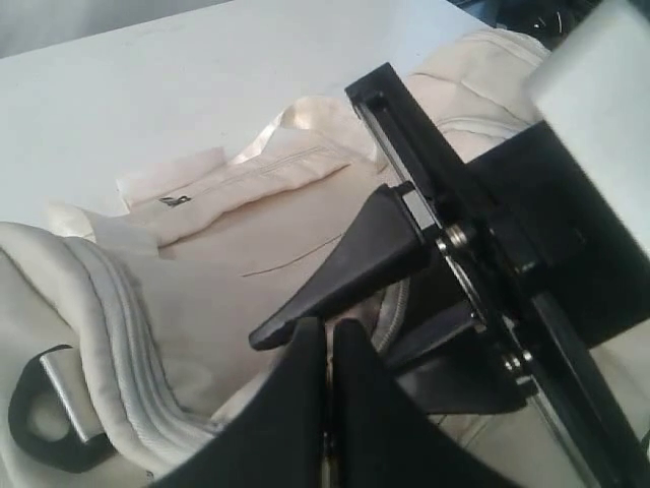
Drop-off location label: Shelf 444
Which sits closer to the camera, the cream duffel bag at (x=245, y=245) or the point at (x=382, y=27), in this frame? Tell me briefly.
the cream duffel bag at (x=245, y=245)
What distance separates the cream duffel bag at (x=245, y=245) from the white table at (x=152, y=92)? Use cm. Round it. Tell me briefly.
About 35 cm apart.
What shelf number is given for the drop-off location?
The drop-off location is shelf 444.
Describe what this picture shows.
A cream fabric bag with zippers and straps lies on a pale, flat surface. Black robot gripper parts with metal screws reach over it from the right and the bottom of the view.
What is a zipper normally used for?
Opening and closing a bag
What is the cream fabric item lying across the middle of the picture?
A bag
